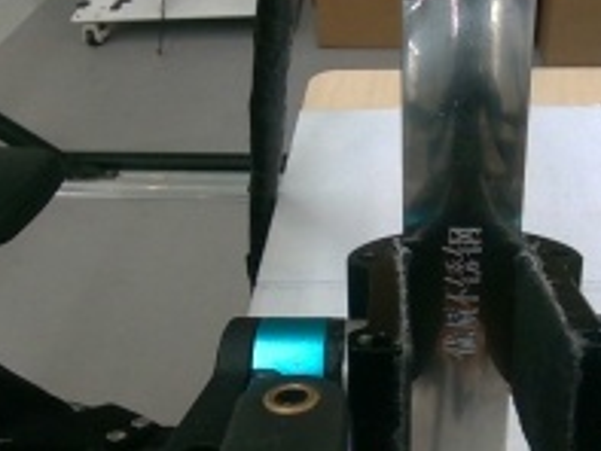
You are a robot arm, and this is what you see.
- which of point (77,202) and point (459,312) does the camera see from farther away
- Point (77,202).
- How far off is point (520,364) from whoever took this picture, in mm?
- 94 millimetres.
- In this picture, how far from the camera is point (132,379), in mm?
- 1162 millimetres.
